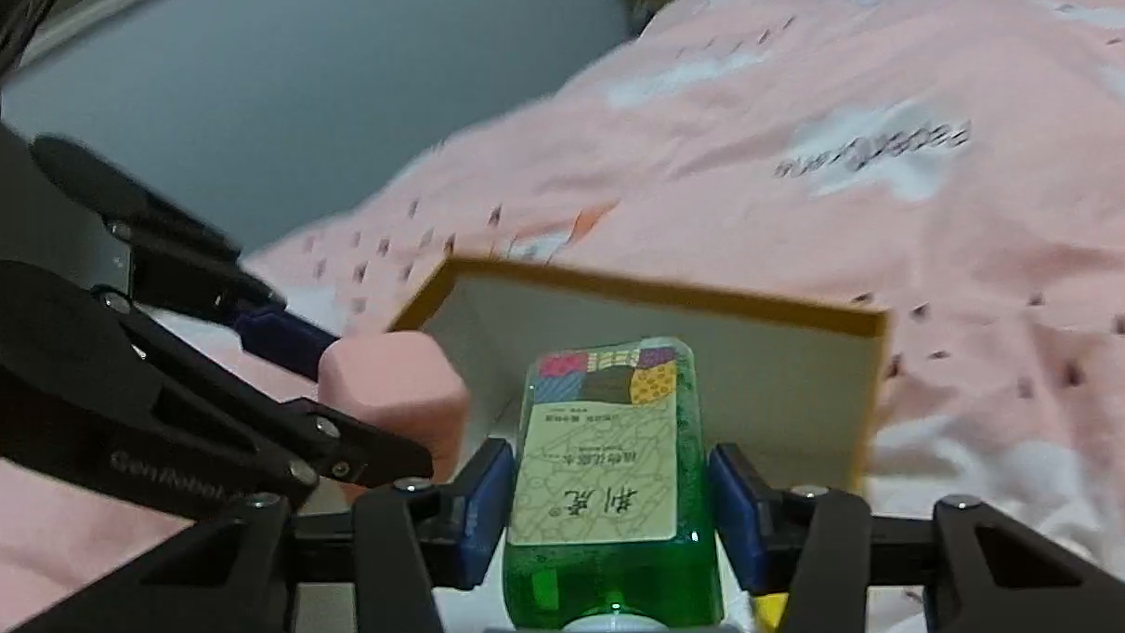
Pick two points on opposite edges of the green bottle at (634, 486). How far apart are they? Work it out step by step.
True size ≈ 3.7 cm
Opposite edges: (514, 499), (706, 479)
Size in the image = √((706 − 514)² + (499 − 479)²) = 193 px
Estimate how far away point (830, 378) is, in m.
0.29
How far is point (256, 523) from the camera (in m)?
0.08
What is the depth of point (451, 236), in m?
0.61
